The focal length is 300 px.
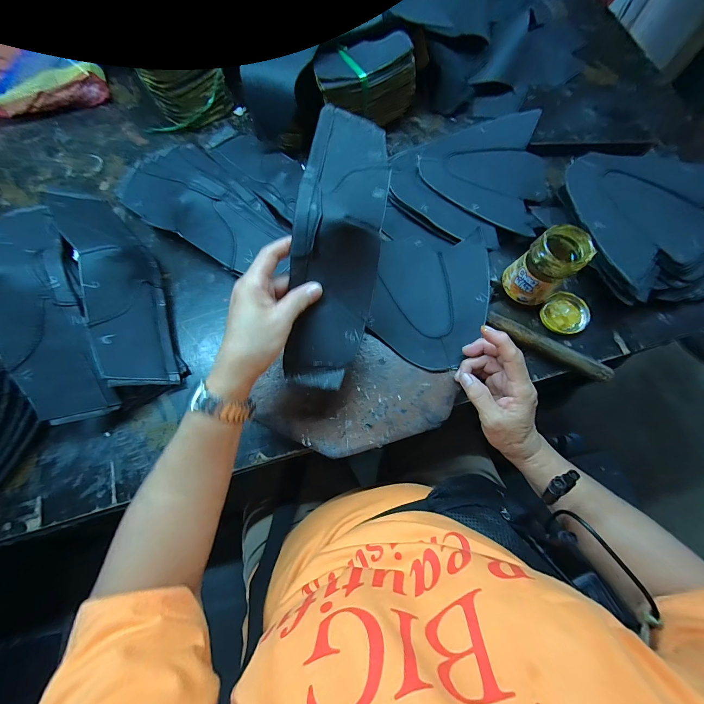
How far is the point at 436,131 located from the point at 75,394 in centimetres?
64.3

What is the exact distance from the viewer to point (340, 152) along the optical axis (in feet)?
1.038

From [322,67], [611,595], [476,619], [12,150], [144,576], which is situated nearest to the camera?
[476,619]

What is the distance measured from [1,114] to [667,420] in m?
1.928

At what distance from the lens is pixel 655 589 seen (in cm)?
27.1

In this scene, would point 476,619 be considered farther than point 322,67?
No

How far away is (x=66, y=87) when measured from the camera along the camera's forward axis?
19.33 inches

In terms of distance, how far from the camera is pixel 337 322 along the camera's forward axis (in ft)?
1.049

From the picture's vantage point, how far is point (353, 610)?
0.209 m

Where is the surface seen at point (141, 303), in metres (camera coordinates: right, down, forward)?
(-0.266, -0.061, 0.383)

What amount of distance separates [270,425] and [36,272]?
296 mm

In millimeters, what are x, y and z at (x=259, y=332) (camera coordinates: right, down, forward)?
(-79, -17, 259)

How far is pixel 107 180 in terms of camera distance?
479mm

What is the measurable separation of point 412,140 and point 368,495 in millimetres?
556

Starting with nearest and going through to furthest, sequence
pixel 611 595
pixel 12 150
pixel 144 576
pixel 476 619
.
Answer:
pixel 476 619 < pixel 144 576 < pixel 611 595 < pixel 12 150

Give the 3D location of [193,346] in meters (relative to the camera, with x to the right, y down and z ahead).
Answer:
(-0.212, -0.008, 0.405)

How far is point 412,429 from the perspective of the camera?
14.03 inches

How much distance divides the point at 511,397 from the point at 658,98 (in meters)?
0.620

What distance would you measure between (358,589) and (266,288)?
25.8cm

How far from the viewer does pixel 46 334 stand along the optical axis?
1.088ft

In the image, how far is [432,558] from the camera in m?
0.258

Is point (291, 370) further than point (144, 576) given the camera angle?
Yes
